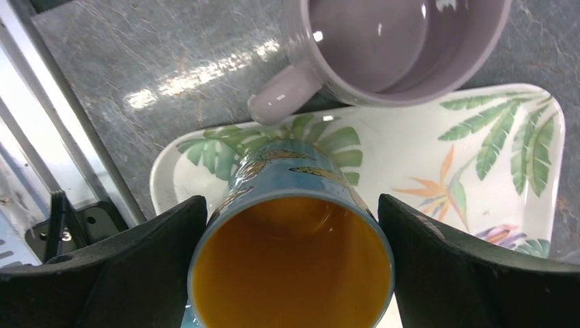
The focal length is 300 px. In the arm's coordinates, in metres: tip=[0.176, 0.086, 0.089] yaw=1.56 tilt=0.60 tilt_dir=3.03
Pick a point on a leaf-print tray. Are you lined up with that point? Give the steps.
Leaf-print tray: at (459, 153)
Where the gripper would land if lowered straight down: (284, 160)
Gap right in the picture ≈ 0.137 m
Gap up in the picture ≈ 0.003 m
Picture right, in the arm's axes = (cos(yaw), sin(yaw)) = (cos(1.56), sin(1.56)) = (0.011, 1.000)
Picture up, in the arm's axes = (-sin(yaw), cos(yaw)) = (-1.000, 0.011)
Move = gap right × picture right + gap up × picture up = 0.137 × (0.011, 1.000) + 0.003 × (-1.000, 0.011) = (-0.001, 0.137) m
Goal = tip + move = (0.176, 0.086) + (-0.001, 0.137) = (0.175, 0.223) m
Distance to move = √((-0.001)² + 0.137²) = 0.137 m
Lined up (within 0.02 m)? 0.137 ≥ 0.02, so no
